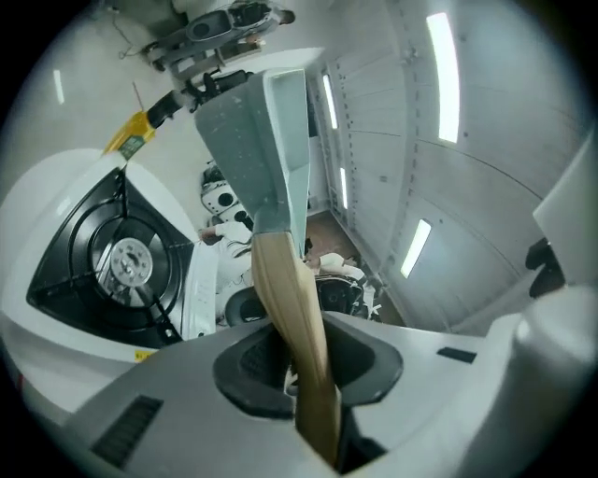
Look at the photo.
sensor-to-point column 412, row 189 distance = 1.82 meters
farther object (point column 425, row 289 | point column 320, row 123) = point column 320, row 123
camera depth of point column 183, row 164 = 1.16 meters
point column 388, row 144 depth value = 1.90 meters
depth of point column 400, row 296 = 2.85 meters
